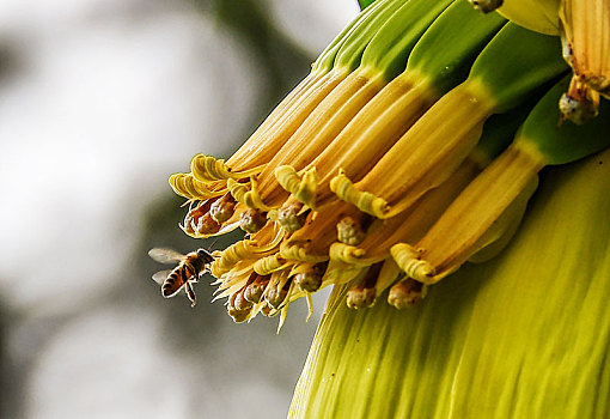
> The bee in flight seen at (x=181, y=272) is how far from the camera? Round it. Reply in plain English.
It's about 26 cm away.
